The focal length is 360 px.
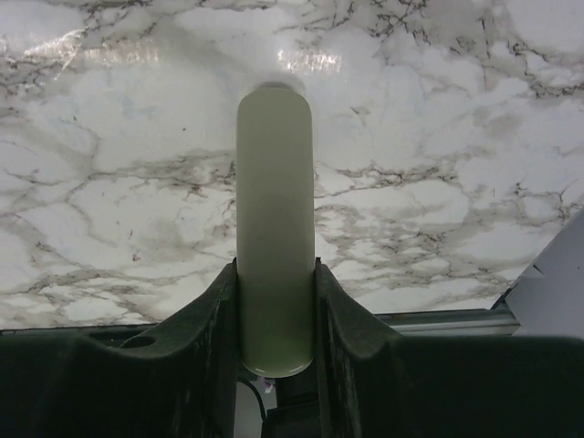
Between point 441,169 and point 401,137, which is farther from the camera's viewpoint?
point 441,169

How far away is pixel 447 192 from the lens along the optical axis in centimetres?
30.4

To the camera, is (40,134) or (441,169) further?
(441,169)

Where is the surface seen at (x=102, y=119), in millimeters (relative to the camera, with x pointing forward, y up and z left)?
(219, 63, 118)

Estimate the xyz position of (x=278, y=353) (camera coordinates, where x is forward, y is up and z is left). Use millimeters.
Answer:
(124, -46, 5)

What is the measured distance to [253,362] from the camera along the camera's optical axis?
0.124m

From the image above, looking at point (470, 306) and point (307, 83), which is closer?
point (307, 83)

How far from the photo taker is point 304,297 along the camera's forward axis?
12.6cm

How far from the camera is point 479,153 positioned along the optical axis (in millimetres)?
278

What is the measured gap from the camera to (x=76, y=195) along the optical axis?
0.839 feet

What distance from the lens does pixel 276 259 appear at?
4.88 inches

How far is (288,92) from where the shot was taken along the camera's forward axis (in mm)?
128

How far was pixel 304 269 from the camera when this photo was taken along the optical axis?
126 mm

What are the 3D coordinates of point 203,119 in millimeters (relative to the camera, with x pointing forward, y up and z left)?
(228, 65, 58)

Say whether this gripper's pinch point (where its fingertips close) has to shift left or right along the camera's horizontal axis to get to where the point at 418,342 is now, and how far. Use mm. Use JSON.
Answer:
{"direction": "right", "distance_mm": 18}

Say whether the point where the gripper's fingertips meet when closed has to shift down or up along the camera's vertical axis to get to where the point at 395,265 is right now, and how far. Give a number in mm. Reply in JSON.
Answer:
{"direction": "down", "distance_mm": 26}

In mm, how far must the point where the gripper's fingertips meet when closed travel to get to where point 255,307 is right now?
29

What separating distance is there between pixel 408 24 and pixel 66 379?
0.230m

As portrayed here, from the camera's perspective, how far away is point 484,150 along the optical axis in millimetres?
276

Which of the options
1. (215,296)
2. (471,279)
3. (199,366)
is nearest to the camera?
(199,366)

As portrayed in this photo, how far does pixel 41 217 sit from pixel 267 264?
22.9cm

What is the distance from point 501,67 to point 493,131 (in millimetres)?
51

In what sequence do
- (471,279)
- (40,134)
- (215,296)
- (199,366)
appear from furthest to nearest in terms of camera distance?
(471,279) → (40,134) → (215,296) → (199,366)

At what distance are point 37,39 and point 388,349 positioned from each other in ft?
0.763

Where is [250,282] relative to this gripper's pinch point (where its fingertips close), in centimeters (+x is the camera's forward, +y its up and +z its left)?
(-2.5, -0.2, 0.9)

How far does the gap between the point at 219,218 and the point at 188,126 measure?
0.276ft
